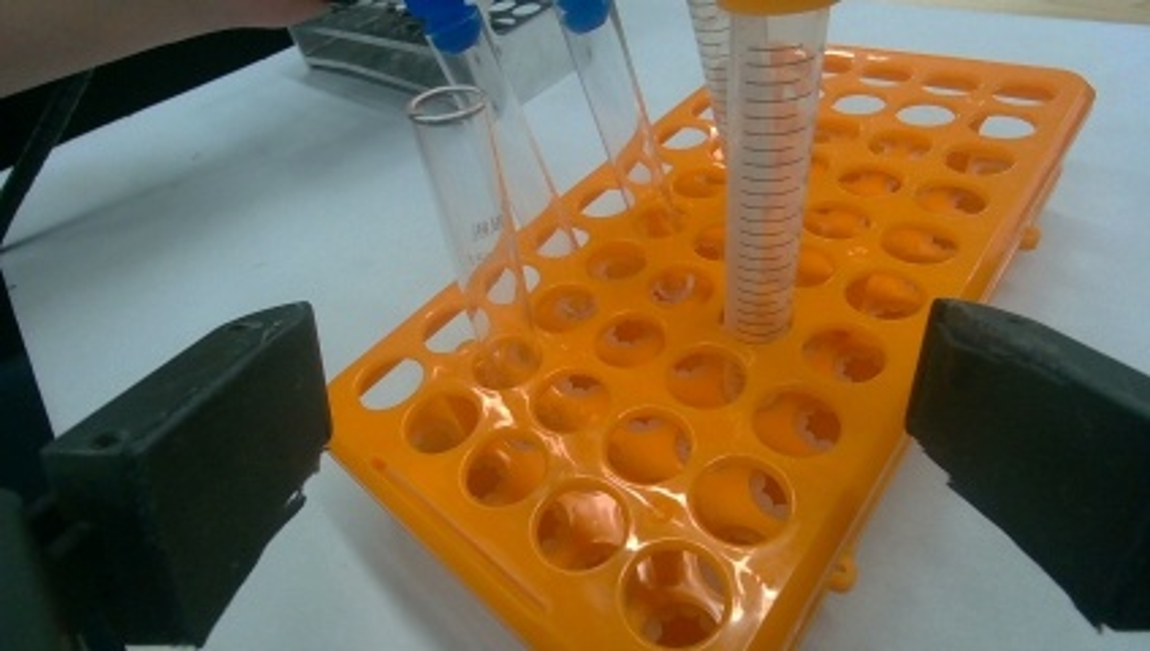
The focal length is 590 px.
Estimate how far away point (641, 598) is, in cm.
10.9
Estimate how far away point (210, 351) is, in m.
0.07
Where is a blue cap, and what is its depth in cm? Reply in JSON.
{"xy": [446, 33], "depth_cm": 13.7}
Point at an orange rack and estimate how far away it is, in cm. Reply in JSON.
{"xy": [641, 495], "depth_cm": 12.0}
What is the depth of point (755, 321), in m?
0.14
